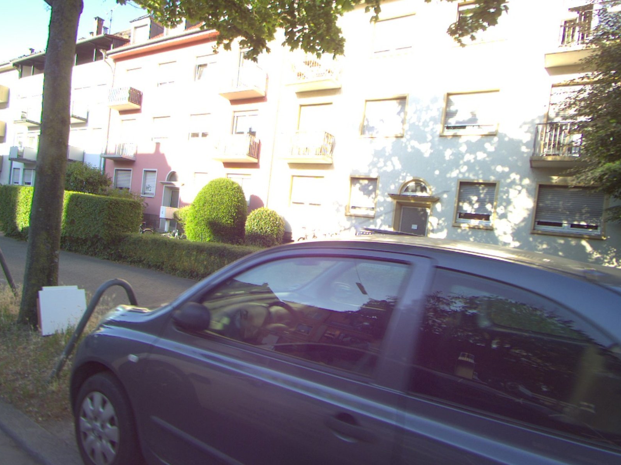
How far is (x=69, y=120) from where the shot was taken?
4.53 metres

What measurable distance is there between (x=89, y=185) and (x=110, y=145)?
352 cm

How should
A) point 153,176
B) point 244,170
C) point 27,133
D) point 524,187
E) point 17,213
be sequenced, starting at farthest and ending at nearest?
1. point 27,133
2. point 153,176
3. point 244,170
4. point 17,213
5. point 524,187

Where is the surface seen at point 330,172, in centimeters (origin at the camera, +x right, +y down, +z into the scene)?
(81, -236, 1571)

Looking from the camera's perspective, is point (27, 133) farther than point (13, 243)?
Yes

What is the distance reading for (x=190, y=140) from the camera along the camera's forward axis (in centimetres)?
2056

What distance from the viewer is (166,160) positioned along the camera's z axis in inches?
834

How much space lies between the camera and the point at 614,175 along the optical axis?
6776mm

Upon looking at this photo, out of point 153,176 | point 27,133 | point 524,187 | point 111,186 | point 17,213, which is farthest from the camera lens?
point 27,133

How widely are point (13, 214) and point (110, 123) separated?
1317 centimetres

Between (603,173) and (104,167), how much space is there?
83.5 ft

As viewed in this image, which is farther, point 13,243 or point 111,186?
point 111,186

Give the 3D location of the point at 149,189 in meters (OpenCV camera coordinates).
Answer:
(-9.26, -2.36, 22.12)

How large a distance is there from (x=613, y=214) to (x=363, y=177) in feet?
25.8

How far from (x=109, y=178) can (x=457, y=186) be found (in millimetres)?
20771

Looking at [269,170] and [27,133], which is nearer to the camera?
[269,170]

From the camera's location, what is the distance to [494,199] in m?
12.5

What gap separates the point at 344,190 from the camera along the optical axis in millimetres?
15299

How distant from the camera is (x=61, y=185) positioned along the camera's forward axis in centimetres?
445

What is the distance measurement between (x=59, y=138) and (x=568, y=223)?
41.8ft

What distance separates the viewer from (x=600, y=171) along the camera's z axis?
284 inches

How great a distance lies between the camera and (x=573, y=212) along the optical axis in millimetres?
11402

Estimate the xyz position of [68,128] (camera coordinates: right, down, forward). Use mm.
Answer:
(-2815, -1158, 4501)
